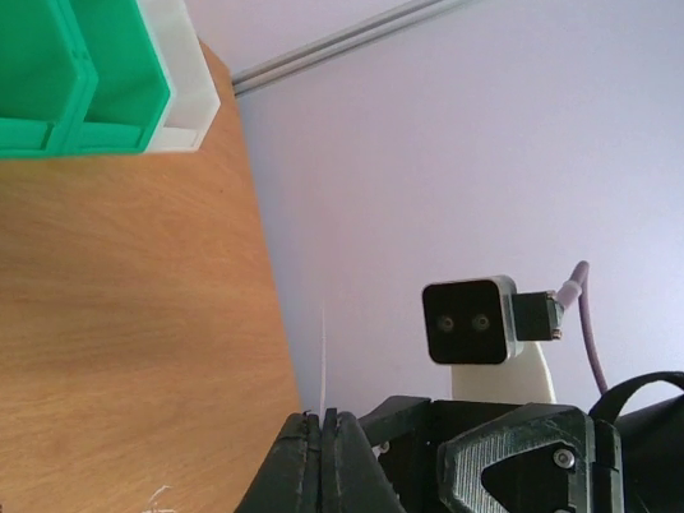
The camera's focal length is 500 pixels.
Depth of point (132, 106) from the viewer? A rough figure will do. About 45cm
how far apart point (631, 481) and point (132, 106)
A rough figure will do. About 47cm
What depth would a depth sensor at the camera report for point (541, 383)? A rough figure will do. About 23cm
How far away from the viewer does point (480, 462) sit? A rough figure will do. About 15cm
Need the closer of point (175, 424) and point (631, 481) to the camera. Point (631, 481)
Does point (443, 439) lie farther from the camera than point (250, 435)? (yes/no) No
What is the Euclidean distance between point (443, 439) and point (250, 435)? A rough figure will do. About 40cm
